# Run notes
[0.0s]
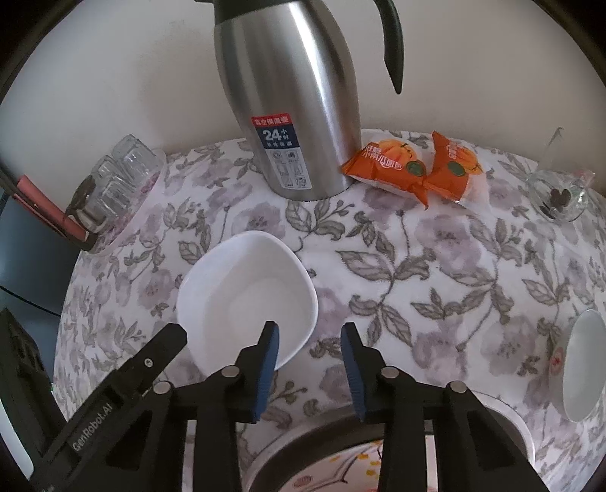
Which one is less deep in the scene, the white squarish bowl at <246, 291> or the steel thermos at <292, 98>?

The steel thermos.

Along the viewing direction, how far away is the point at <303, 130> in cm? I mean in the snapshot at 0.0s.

17.6 cm.

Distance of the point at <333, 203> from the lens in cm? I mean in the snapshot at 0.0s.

25.3 cm.

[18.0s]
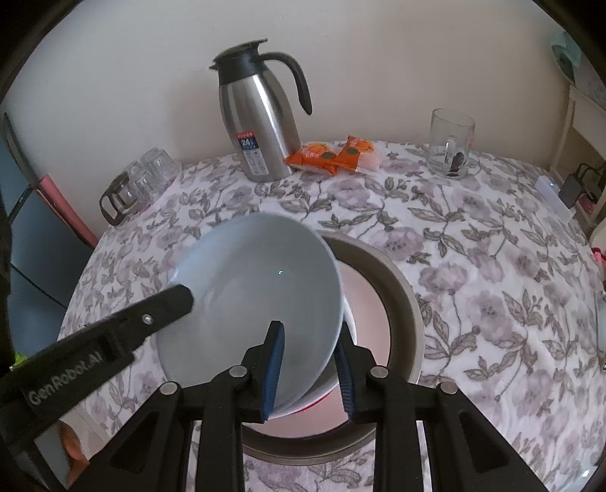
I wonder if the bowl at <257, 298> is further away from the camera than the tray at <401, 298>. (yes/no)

No.

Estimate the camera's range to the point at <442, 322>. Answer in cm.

22.6 cm.

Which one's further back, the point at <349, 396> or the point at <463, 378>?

The point at <463, 378>.

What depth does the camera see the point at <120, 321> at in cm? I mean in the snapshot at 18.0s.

6.6 cm.

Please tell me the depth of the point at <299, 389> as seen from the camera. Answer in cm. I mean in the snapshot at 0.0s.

18.3 cm.

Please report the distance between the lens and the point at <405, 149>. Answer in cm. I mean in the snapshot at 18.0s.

41.7 cm.

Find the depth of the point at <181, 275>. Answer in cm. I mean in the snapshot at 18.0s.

13.7 cm.

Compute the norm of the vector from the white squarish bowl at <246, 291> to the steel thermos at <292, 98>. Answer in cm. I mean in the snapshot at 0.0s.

18.4 cm.

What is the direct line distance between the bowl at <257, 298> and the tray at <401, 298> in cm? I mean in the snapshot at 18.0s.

12.5 cm.

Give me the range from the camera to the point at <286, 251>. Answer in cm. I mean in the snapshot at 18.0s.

13.6 cm.

